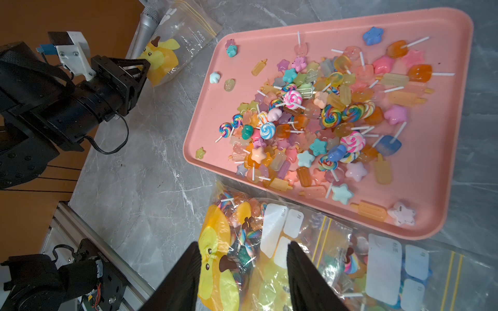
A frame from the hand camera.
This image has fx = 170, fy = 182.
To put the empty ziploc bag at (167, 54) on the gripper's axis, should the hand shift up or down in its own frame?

Up

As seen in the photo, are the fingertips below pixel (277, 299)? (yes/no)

No

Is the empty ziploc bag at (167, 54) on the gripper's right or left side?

Left

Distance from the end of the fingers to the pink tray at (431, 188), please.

0.227 m

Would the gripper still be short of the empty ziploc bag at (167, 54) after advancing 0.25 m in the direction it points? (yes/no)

Yes

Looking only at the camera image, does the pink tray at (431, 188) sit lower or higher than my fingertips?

Higher

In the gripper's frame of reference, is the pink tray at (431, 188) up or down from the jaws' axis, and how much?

0.031 m down

